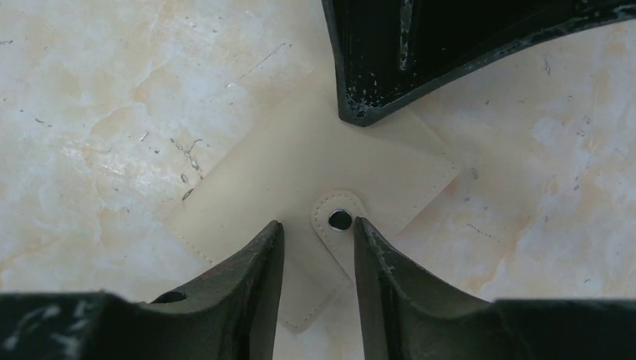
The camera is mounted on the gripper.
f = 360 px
point (94,196) distance from viewpoint - 162 mm.
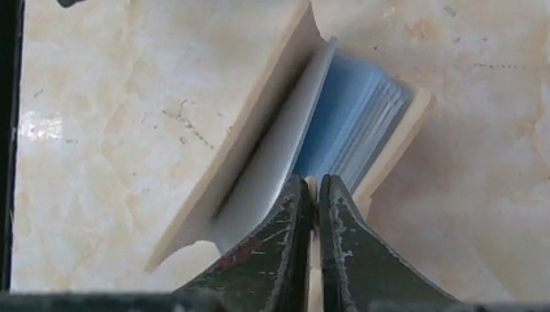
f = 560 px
point (394,176) distance from viewpoint - 243 mm.
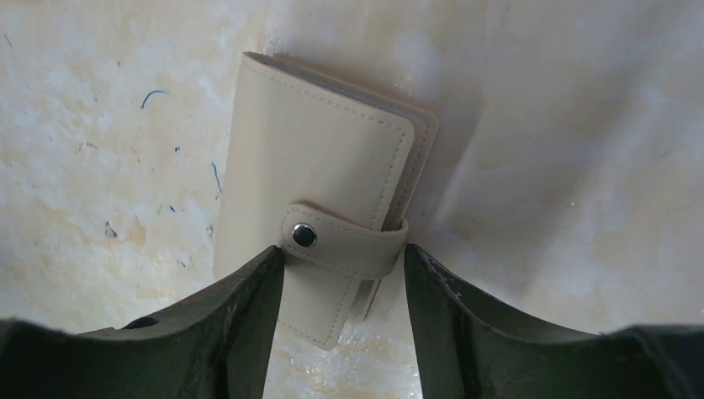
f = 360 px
point (452,354) distance from viewpoint - 83 mm.
